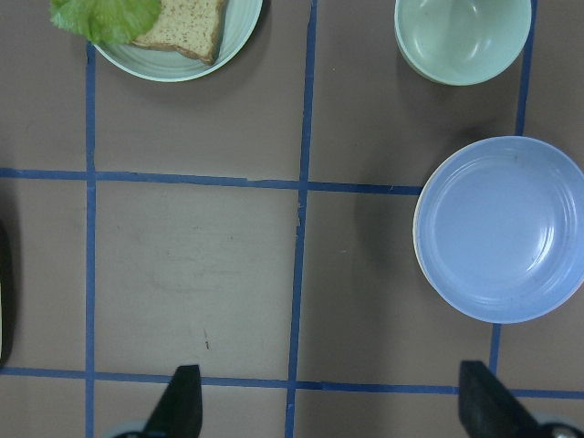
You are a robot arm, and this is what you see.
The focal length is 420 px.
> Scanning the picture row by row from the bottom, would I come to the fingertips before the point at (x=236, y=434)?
no
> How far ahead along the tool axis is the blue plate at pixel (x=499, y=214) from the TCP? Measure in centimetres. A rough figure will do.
~33 centimetres
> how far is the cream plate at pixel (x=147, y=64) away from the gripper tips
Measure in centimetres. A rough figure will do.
~42 centimetres
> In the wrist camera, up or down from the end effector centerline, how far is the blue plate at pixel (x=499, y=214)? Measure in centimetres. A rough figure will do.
3 centimetres up
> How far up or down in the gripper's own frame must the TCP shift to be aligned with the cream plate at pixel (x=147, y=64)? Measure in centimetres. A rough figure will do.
19 centimetres up
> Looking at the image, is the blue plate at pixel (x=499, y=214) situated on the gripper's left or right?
right
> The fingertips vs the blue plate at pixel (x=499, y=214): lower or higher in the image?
lower
